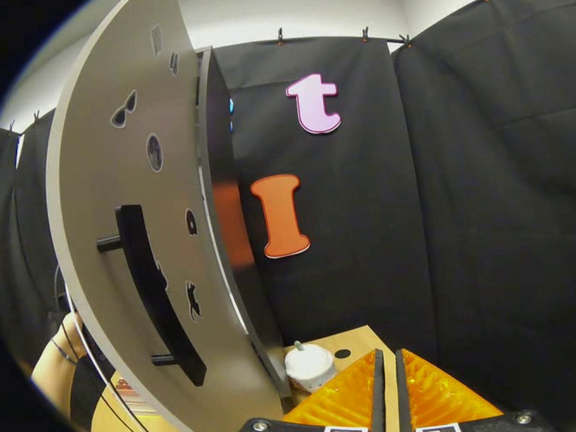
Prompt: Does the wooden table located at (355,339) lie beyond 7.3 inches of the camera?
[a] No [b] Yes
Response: [b]

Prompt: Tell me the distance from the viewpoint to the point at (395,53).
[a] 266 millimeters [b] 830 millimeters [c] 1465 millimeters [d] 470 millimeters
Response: [d]

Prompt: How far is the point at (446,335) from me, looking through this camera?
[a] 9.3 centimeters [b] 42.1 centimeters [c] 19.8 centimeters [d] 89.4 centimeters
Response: [b]

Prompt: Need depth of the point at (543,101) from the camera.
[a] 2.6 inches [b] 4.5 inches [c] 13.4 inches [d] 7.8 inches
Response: [d]

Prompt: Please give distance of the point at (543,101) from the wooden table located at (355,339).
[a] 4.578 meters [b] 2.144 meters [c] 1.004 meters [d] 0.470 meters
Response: [d]

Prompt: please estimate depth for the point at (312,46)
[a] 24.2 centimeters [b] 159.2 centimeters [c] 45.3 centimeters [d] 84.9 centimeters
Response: [c]

